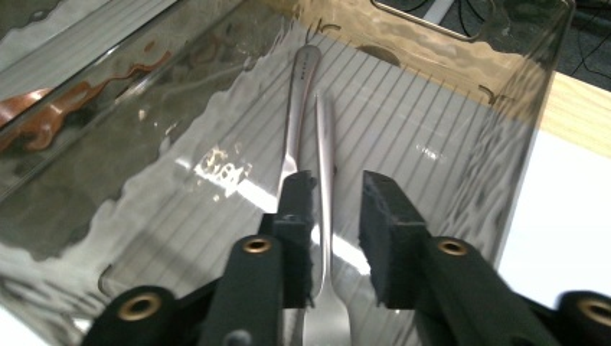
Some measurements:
- What is the distance between the camera and the steel fork at [324, 144]? A rough figure will do.
- Around 21 centimetres.
- What is the distance between the camera and the spot at [384, 15]? A rough figure will do.
- Around 24 centimetres.
- What is the distance between the camera and the wooden strip at [577, 108]? A rough figure will do.
- Around 24 centimetres.
